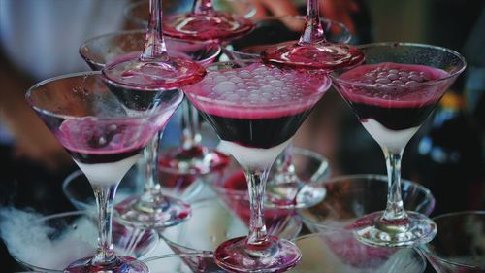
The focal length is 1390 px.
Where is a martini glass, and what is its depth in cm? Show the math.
Position in the image: (396, 122)
Edges: (390, 245), (400, 43)
Size in the image = sqrt((400 - 390)**2 + (245 - 43)**2) = 202 px
Physical size ~ 15.3 cm
Distance = focal length * physical size / size in the image = 1390 * 15.3 / 202 = 105.3 cm
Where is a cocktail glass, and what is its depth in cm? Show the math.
Position in the image: (256, 142)
Edges: (256, 60), (256, 270)
Size in the image = 270 - 60 = 210 px
Physical size ~ 15.1 cm
Distance = focal length * physical size / size in the image = 1390 * 15.1 / 210 = 99.9 cm
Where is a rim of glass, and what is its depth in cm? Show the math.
Position in the image: (83, 118)
Edges: (27, 90), (175, 106)
Size in the image = sqrt((175 - 27)**2 + (106 - 90)**2) = 149 px
Physical size ~ 10.7 cm
Distance = focal length * physical size / size in the image = 1390 * 10.7 / 149 = 99.8 cm
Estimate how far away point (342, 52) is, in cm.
103.2
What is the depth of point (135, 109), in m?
1.001
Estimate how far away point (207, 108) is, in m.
0.984
